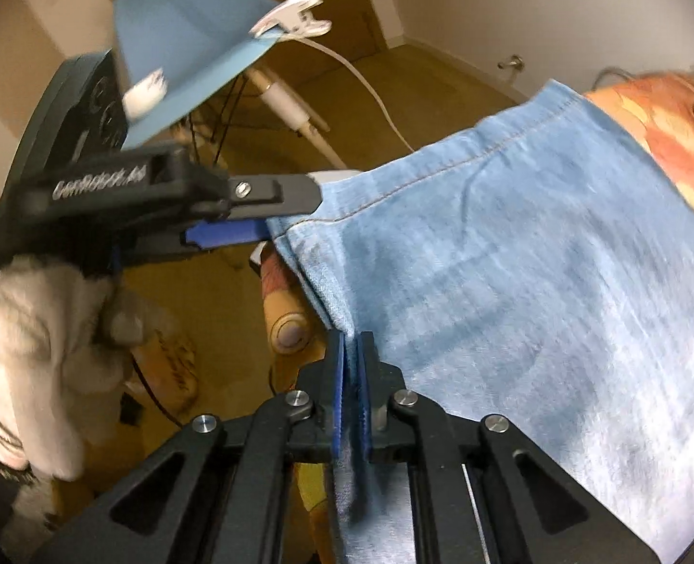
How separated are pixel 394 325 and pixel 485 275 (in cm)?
3.8

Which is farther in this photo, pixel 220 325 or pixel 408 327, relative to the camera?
pixel 220 325

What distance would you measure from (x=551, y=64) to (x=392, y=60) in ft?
2.414

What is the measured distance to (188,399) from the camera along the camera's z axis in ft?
1.899

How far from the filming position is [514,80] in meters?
0.563

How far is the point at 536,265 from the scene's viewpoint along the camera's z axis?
95mm

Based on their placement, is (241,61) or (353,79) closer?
(241,61)

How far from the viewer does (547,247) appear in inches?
3.83

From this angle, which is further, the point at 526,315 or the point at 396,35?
the point at 396,35

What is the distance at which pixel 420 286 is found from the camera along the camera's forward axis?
0.103 meters

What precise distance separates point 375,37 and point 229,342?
53.52 inches

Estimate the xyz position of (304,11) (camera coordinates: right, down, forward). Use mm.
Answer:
(-56, -356, 269)

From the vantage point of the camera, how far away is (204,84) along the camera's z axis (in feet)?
1.075

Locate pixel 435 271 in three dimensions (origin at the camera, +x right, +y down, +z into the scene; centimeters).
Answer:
(3.2, -0.4, 10.5)

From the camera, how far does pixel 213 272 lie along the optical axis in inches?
30.64

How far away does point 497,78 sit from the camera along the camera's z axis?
631 mm

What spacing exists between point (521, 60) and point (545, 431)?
81.4 cm

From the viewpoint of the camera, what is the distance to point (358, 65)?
1.017 m

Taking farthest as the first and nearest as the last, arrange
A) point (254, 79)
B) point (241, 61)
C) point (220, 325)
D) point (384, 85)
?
point (384, 85), point (220, 325), point (254, 79), point (241, 61)

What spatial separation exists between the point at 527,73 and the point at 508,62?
0.074m

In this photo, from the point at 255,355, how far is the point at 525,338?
61.3 centimetres

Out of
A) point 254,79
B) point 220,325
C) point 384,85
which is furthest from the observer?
point 384,85

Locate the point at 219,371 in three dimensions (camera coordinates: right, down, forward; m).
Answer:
(-0.296, 0.213, 0.628)
